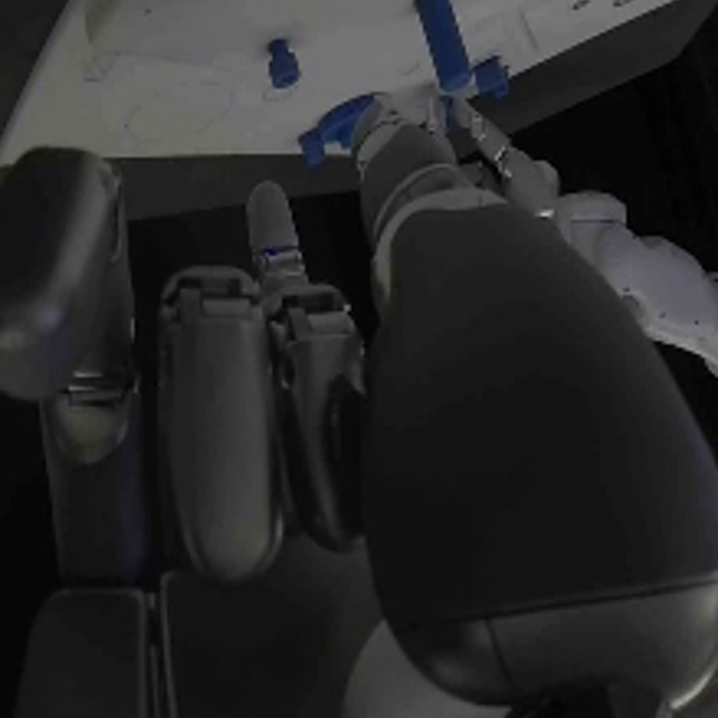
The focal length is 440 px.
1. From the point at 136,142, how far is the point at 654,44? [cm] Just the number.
59.8
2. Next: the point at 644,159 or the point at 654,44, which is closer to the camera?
point at 654,44
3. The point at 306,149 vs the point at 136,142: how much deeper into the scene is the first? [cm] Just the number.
10.9
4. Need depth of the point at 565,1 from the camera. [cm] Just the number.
22.2
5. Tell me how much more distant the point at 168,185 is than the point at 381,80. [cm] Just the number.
5.5
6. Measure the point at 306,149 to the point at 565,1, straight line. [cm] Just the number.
21.2
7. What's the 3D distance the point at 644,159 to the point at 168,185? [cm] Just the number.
131.1
